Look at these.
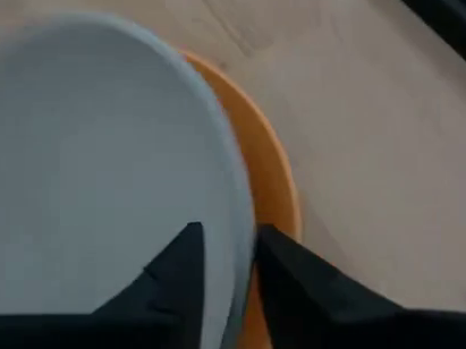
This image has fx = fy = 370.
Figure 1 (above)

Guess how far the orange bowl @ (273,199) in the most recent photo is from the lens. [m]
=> It's roughly 0.145 meters from the lens.
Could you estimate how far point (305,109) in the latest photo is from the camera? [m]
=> It's roughly 0.234 meters from the lens.
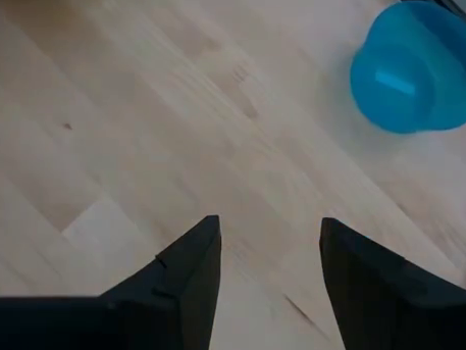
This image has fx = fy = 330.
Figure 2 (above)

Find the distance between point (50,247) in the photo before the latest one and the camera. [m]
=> That's 0.139 meters.
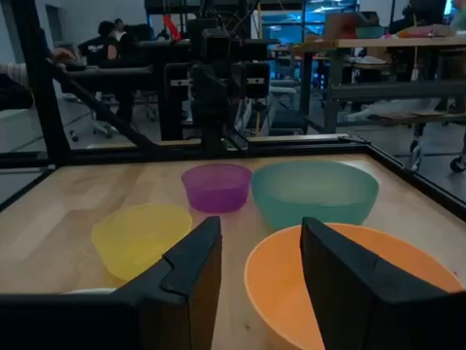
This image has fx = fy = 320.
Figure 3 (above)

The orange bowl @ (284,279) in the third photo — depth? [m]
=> That's 0.322 meters.
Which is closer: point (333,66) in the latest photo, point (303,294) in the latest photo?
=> That's point (303,294) in the latest photo.
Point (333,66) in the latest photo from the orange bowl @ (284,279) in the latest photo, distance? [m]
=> About 2.176 meters, straight-line.
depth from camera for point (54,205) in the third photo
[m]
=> Point (54,205) in the third photo sits about 0.513 meters away.
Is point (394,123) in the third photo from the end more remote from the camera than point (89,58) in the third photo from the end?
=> Yes.
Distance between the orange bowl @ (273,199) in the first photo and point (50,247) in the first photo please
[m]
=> Close to 0.091 meters.
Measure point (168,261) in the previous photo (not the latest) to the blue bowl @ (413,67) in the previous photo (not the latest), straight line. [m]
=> They're about 0.345 meters apart.
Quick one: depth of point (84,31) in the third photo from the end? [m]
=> The camera is 0.131 meters from point (84,31) in the third photo from the end.
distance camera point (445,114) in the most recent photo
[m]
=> I'd say 2.479 meters.
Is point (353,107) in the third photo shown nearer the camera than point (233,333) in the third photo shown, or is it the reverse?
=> It looks like point (233,333) in the third photo shown is nearer.
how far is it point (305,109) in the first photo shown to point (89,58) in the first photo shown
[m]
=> They're about 0.141 meters apart.
